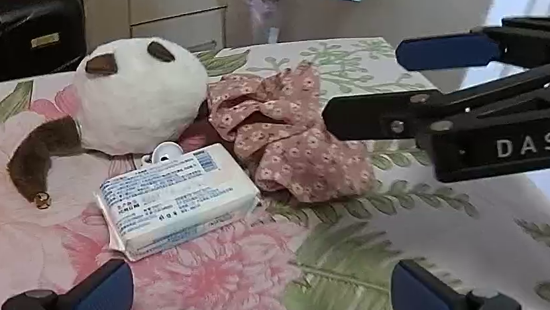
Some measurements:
A grasp on the smaller wipes pack @ (157, 207) requires a jaw opening of about 1.7 inches.
The direct distance between the floral cloth @ (271, 123) and the black case @ (13, 28) works out to 24.0 inches.
The camera depth at the black case is 27.7 inches.
